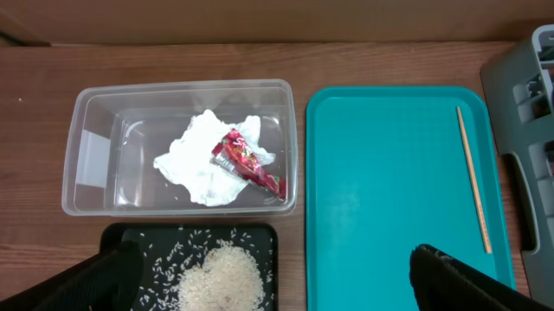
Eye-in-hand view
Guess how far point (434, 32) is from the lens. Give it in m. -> 0.496
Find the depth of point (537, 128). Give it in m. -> 0.400
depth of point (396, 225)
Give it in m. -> 0.447
